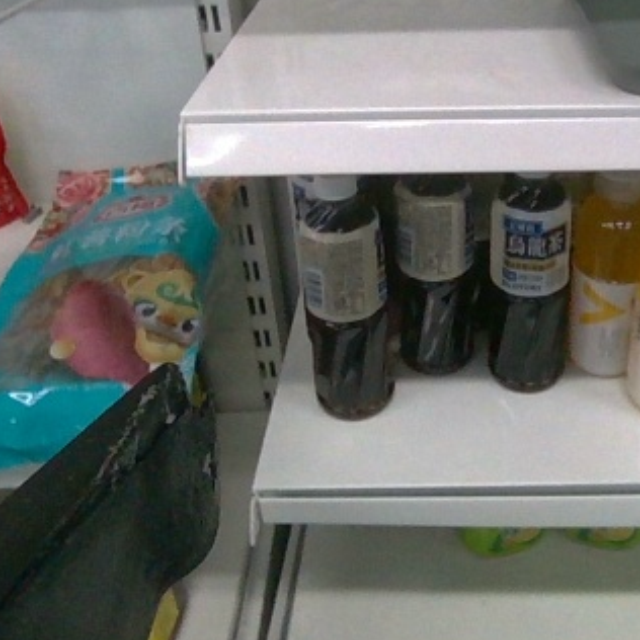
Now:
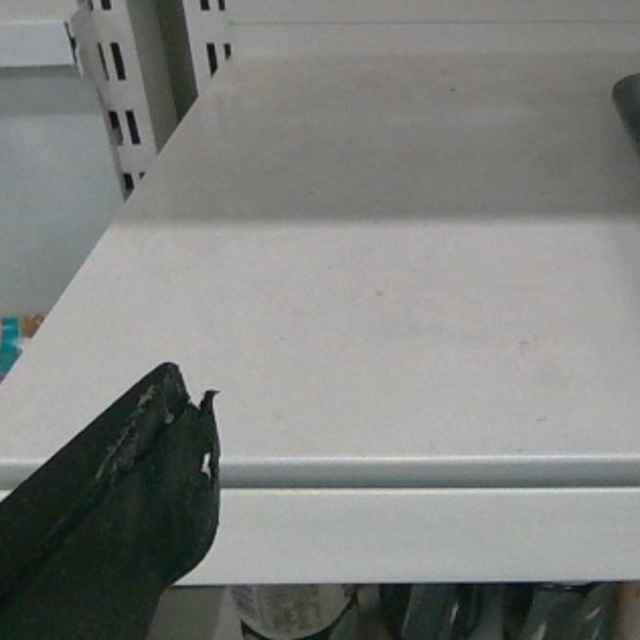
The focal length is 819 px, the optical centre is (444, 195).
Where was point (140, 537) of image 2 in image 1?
on the gripper
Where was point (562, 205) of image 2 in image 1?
[521, 24]
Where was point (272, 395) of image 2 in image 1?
[349, 91]
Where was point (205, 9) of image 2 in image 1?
out of view
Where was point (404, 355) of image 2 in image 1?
[422, 77]
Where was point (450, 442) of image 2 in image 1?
[449, 103]
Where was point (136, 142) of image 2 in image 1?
[217, 30]
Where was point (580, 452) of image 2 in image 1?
[520, 104]
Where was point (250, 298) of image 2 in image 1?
[328, 61]
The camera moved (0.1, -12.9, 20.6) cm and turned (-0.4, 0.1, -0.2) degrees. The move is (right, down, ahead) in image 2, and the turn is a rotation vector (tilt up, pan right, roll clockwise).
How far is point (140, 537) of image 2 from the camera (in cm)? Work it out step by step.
Match in image 1: it moves with the camera, so can't triangulate
Depth ~ 8.4 cm
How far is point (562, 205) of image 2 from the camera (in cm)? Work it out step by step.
Match in image 1: (521, 24)
Lens distortion: small
With the camera's turn undone = (521, 24) rotated by (0.4, -0.1, 0.2) degrees = (520, 18)
Shift in y = 18 - 205 = -187 px
Pixels from centre = 18 - 195 = -177 px
Depth = (focal length * move down - pixels from centre * move ahead) / shift = (819 * (-12.9) - (-177) * 20.6) / (-187) = (-10565.1 - (-3646.2)) / (-187) = -6918.9 / (-187) = 37.0 cm
